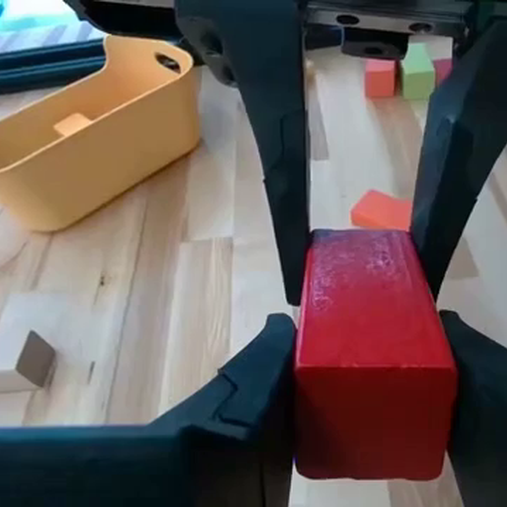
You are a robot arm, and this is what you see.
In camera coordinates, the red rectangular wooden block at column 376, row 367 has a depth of 78 millimeters.
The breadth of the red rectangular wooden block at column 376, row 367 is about 27 millimeters.
